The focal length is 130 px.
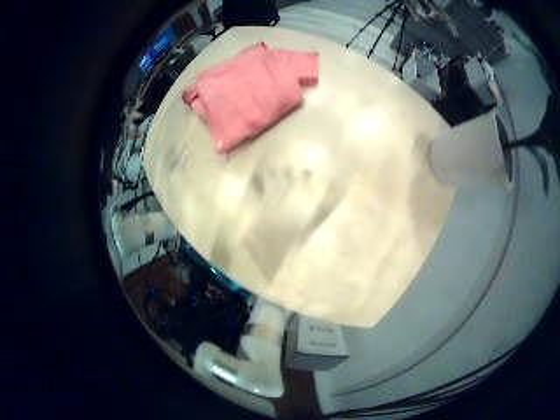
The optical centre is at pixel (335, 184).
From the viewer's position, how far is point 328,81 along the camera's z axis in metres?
0.290

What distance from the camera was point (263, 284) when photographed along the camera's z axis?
25.5 cm

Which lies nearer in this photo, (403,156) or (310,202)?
(310,202)

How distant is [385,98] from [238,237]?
1.716ft

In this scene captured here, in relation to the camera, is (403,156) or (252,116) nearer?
(252,116)

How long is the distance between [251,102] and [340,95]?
0.708 ft

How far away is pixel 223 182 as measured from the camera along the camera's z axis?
0.247 meters

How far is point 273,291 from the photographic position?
0.259 m

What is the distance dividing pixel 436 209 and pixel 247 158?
0.528m

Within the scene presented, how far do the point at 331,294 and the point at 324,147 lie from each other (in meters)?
0.373

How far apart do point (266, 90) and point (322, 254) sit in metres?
0.391

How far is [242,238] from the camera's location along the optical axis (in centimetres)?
25.2

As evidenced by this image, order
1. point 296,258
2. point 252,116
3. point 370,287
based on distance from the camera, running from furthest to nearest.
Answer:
point 370,287
point 296,258
point 252,116

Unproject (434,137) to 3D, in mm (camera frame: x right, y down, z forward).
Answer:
(314, -151, 341)

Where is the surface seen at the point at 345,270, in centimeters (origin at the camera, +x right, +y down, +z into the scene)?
(2.3, 21.1, 28.9)

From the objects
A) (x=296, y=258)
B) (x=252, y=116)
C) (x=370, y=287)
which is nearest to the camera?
(x=252, y=116)

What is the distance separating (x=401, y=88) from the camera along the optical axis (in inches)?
12.87

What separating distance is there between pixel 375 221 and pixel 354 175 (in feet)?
0.395

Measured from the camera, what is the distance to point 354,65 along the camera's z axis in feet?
0.996

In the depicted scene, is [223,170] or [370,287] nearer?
[223,170]

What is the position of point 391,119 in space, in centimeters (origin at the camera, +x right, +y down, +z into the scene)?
(14.8, -17.5, 31.5)

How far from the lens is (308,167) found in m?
0.280

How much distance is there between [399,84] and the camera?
326 mm
